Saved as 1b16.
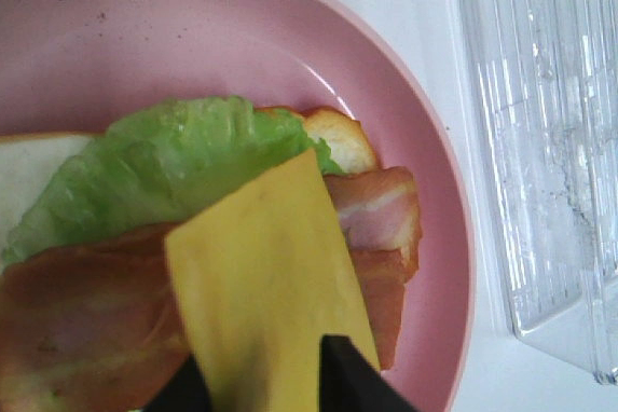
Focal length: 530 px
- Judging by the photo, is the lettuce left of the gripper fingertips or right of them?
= left
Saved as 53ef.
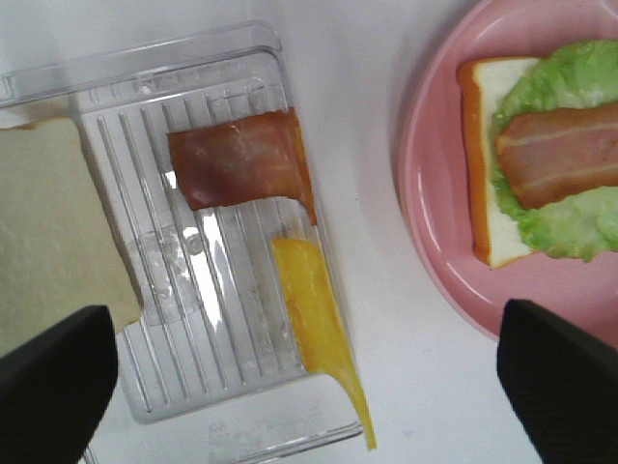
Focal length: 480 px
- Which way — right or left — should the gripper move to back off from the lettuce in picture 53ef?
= left
